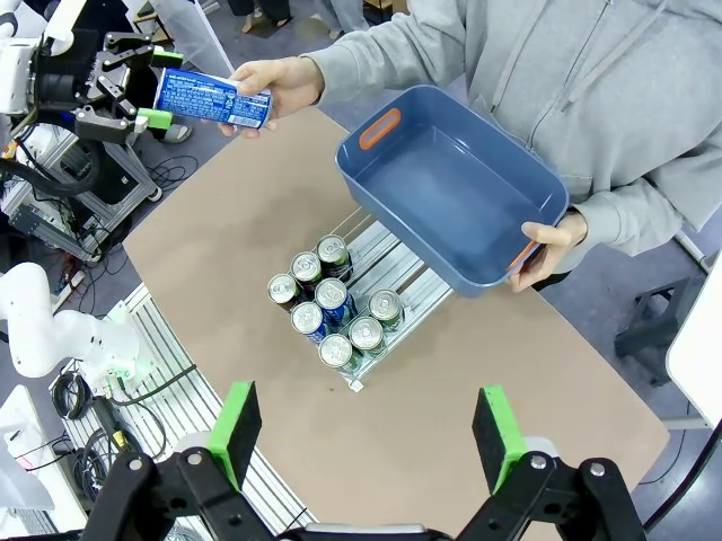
From where this photo was taken, how far away is the blue bin, in cm? A rough figure will do. Tell me briefly. Somewhere near 59 centimetres.
How wide is the green can at x=364, y=331, for grasping purposes, in cm? A rough figure will do. Answer in a sentence. I'd put it at 5 centimetres.
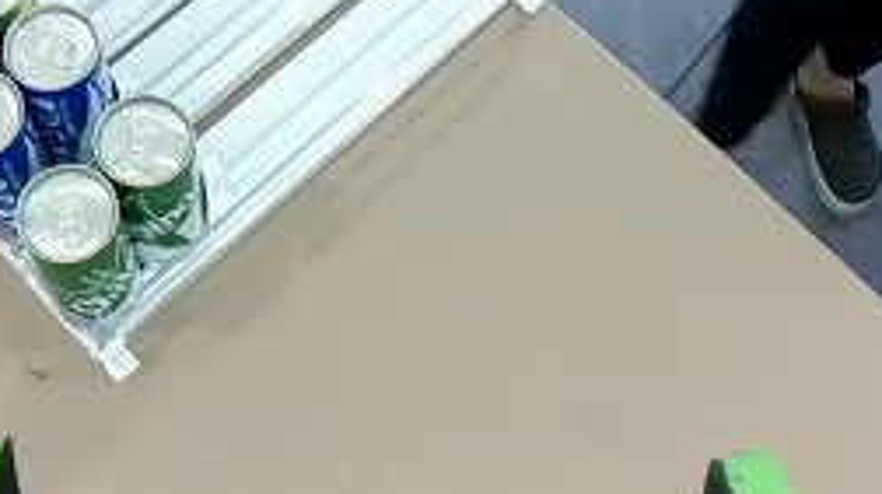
From where this photo was taken, how far away is the green can at x=71, y=215, in cm? A rough figure will do. Tell me briefly. Somewhere near 62 centimetres.
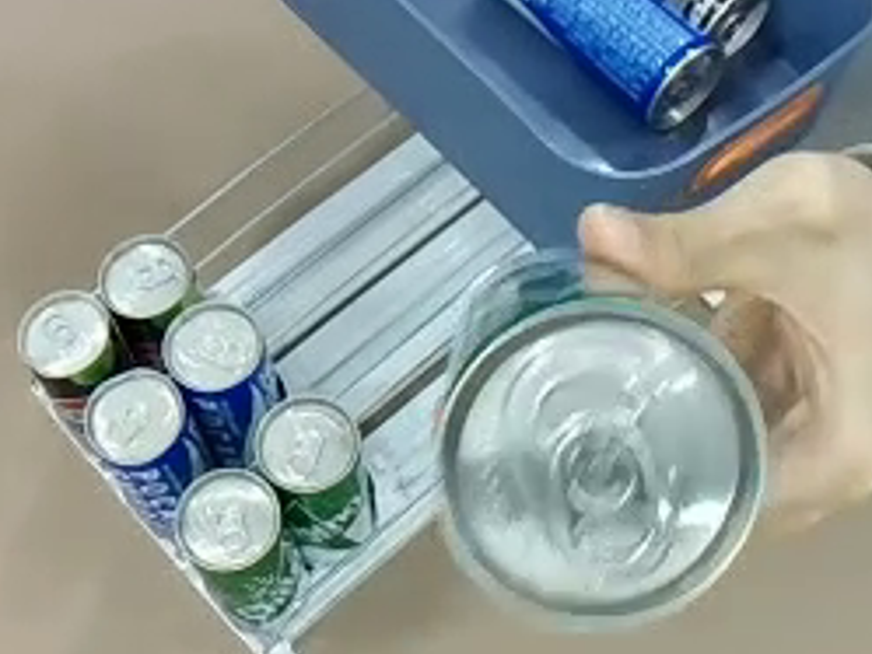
From where this photo was taken, how far away is the green can at x=302, y=442, in cm? A rough figure will do. Tell me briefly. Somewhere near 61 centimetres.
